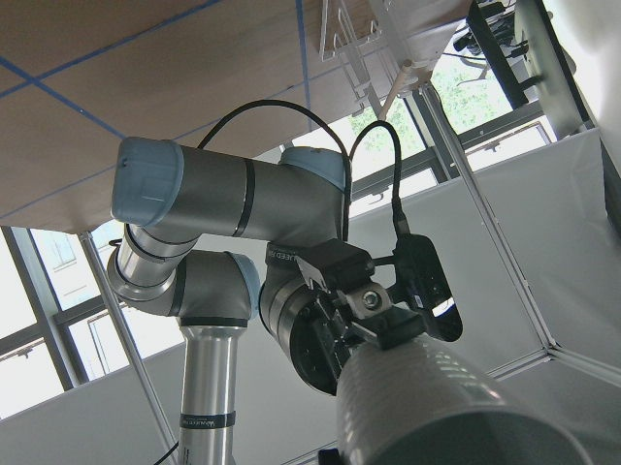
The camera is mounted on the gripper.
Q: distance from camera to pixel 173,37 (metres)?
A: Maybe 0.661 m.
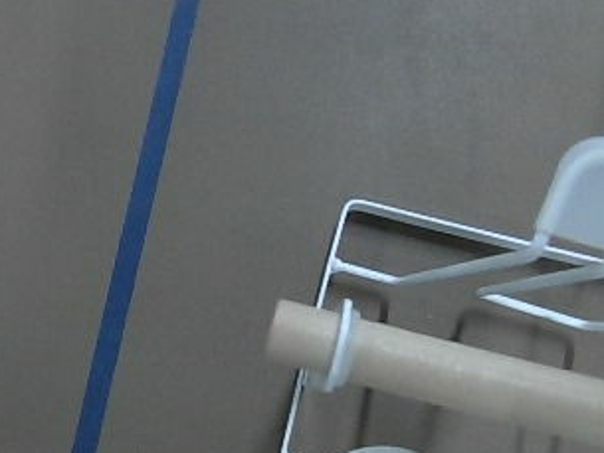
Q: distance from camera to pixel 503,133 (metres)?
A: Maybe 0.379 m.
